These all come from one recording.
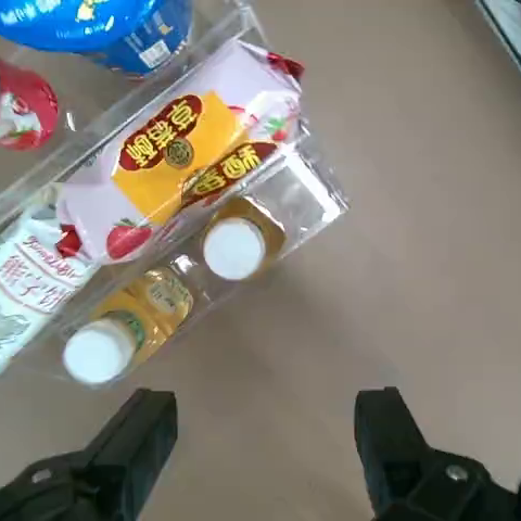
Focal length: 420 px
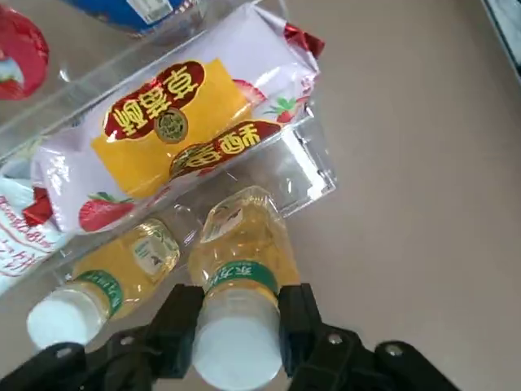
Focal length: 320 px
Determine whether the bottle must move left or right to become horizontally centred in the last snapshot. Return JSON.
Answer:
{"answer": "right"}
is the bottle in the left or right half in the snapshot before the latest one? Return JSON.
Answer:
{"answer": "left"}
